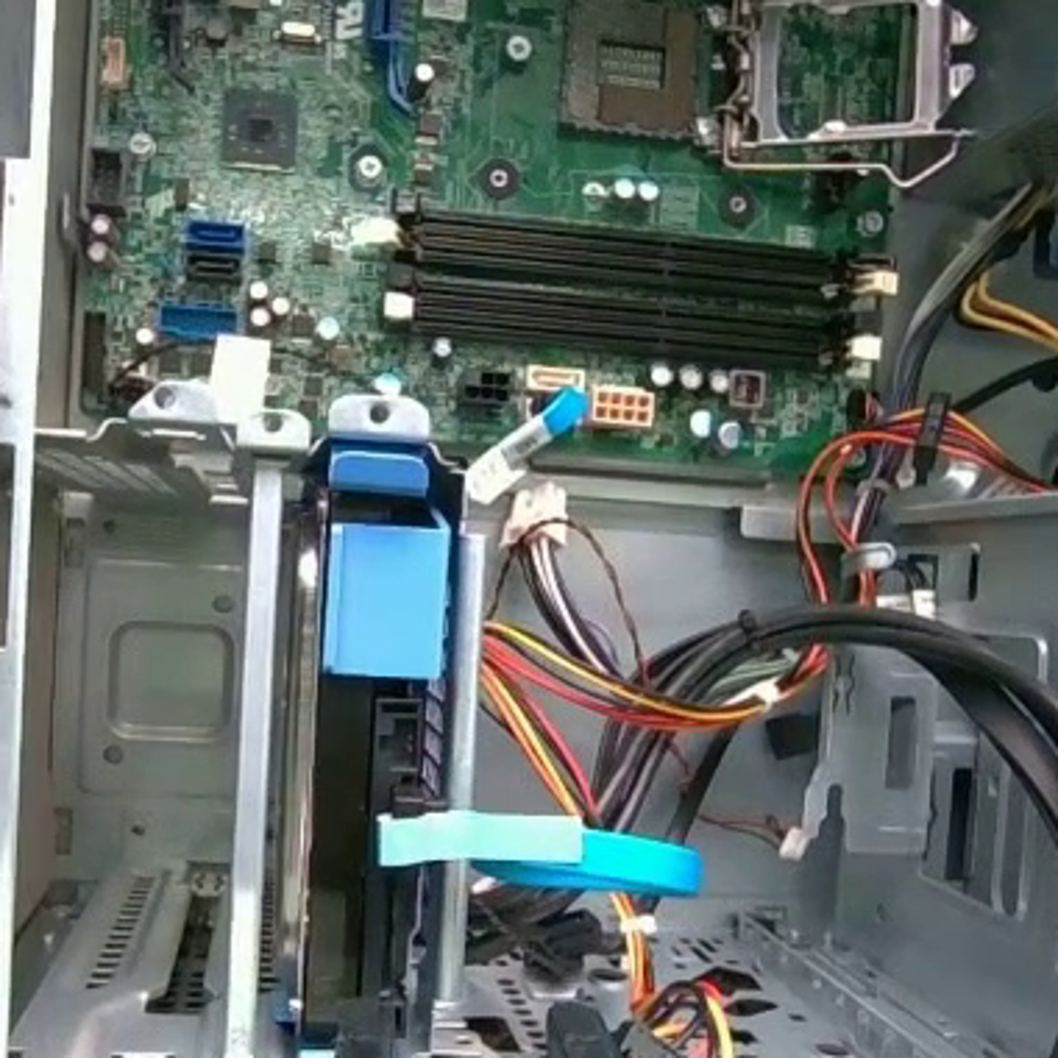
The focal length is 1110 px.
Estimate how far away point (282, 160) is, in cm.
32.5
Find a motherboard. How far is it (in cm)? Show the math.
Location: (424, 165)
Opposite edges: (88, 175), (886, 214)
Size in the image = sqrt((886 - 88)**2 + (214 - 175)**2) = 799 px
True size ~ 24.5 cm
Depth = focal length * true size / size in the image = 1110 * 24.5 / 799 = 34.0 cm
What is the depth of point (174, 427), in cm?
19.2
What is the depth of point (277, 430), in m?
0.189
